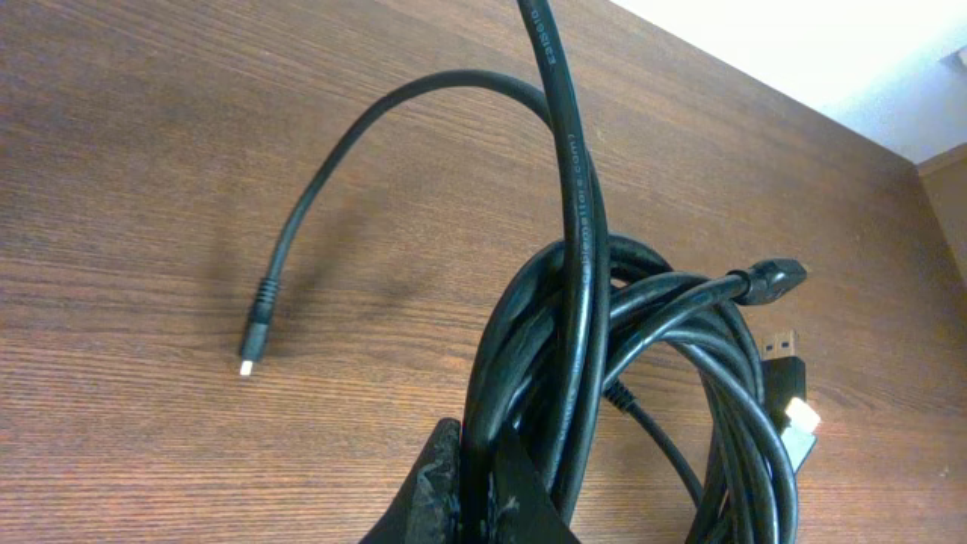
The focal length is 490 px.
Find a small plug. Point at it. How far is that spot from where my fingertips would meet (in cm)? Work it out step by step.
Where the fingertips would meet: at (479, 446), depth: about 9.5 cm
Small plug: at (263, 307), depth: about 25.4 cm
Ahead = object depth - fingertip depth = 25.4 - 9.5 = 15.9 cm
Right of the fingertips: about -11.4 cm
Down from the fingertips: about -1.6 cm
Total distance = sqrt(ahead^2 + right^2 + down^2) = sqrt(15.9^2 + (-11.4)^2 + (-1.6)^2) = 19.6 cm
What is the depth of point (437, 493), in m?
0.065
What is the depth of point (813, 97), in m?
0.678
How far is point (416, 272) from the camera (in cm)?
30.7
